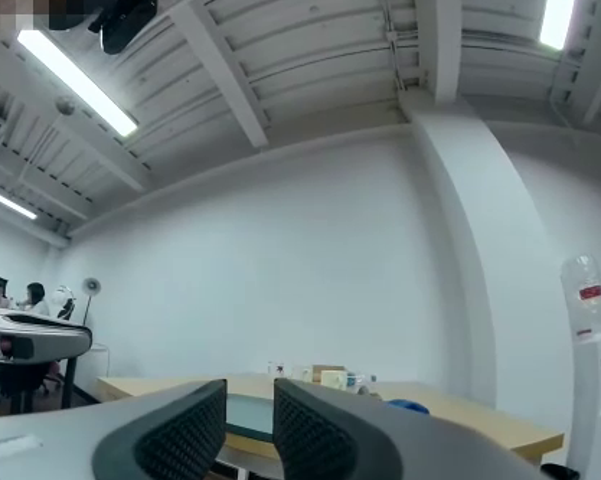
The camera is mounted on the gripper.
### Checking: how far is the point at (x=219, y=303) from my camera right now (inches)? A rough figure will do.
Its depth is about 61 inches.

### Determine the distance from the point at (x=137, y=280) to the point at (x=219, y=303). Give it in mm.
About 1262 millimeters, straight-line.

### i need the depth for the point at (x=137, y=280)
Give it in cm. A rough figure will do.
The depth is 197 centimeters.

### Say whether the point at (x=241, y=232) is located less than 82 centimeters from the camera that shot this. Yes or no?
no

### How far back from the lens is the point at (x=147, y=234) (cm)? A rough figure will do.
Somewhere near 227 centimeters.

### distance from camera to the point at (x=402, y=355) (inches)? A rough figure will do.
About 42 inches from the camera.

